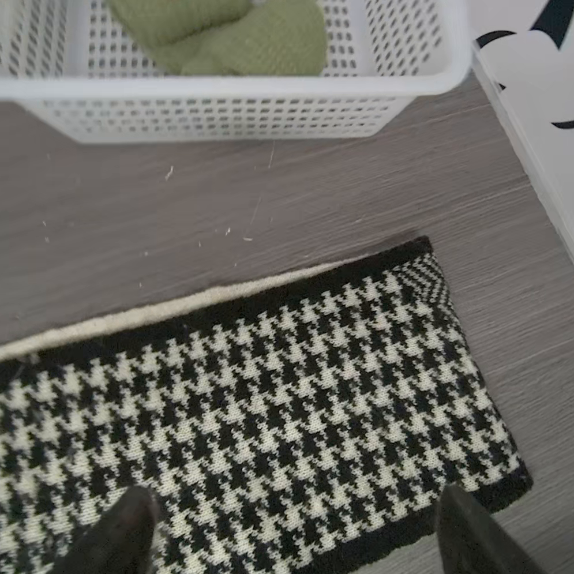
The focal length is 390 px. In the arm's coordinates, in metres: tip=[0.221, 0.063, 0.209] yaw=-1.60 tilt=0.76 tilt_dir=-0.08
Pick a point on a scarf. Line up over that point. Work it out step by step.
Scarf: at (189, 413)
Where the gripper would land: (298, 437)
Gap right in the picture: about -0.080 m
Gap up in the picture: about 0.015 m
Picture right, in the arm's axes = (cos(yaw), sin(yaw)) = (cos(-1.60), sin(-1.60)) = (-0.029, -1.000)
Picture up, in the arm's axes = (-sin(yaw), cos(yaw)) = (1.000, -0.029)
Move = gap right * picture right + gap up * picture up = -0.080 * (-0.029, -1.000) + 0.015 * (1.000, -0.029) = (0.017, 0.080) m
New position = tip + move = (0.221, 0.063) + (0.017, 0.080) = (0.238, 0.143) m
Distance to move = sqrt(0.017^2 + 0.080^2) = 0.082 m
Lined up before the move (within 0.02 m)? 0.082 >= 0.02, so no
